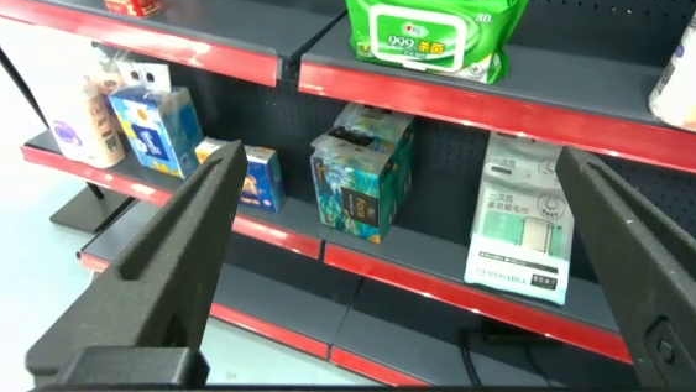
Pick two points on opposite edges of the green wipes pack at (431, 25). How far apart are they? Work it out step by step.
True span ≈ 19.0 cm
Opposite edges: (348, 17), (511, 34)
Apparent span = √((511 − 348)² + (34 − 17)²) = 164 px
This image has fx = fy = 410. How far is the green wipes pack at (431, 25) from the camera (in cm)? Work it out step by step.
Distance = focal length × true span ÷ apparent span = 410 × 19.0 ÷ 164 = 47.5 cm
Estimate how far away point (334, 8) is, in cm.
65.1
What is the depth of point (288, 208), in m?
0.845
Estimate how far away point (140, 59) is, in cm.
82.0
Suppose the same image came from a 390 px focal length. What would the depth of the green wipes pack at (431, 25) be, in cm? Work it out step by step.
Distance = focal length × true span ÷ apparent span = 390 × 19.0 ÷ 164 = 45.2 cm
